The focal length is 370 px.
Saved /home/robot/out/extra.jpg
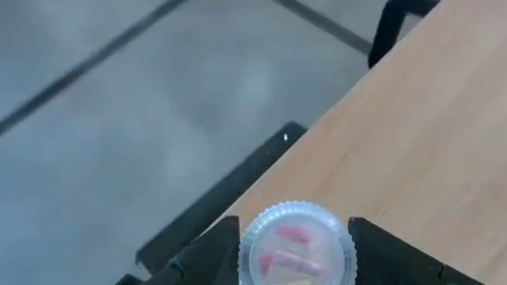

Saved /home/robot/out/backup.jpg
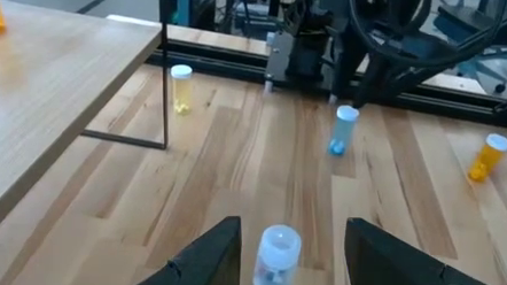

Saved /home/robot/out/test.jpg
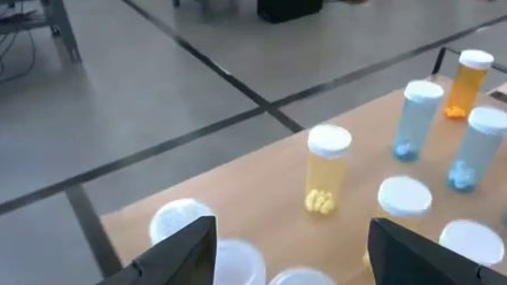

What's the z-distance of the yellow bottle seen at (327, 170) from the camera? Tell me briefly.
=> Roughly 23 cm.
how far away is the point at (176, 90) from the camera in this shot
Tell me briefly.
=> It's 231 cm away.
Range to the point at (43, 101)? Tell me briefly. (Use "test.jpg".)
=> Its depth is about 222 cm.
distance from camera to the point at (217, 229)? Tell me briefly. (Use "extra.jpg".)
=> It's about 9 cm away.
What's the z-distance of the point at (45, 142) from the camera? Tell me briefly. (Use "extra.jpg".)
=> Approximately 145 cm.
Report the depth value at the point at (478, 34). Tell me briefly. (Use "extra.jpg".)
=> The point at (478, 34) sits about 30 cm away.
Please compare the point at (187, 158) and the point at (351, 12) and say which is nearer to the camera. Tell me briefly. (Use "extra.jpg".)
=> Closer: the point at (187, 158)
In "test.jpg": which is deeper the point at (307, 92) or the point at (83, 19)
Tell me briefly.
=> That's the point at (83, 19).
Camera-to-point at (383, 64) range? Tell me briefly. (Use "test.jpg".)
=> Depth: 259 cm.
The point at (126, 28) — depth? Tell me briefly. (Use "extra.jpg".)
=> 171 cm from the camera.
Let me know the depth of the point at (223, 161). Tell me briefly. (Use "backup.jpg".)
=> Estimated at 45 cm.
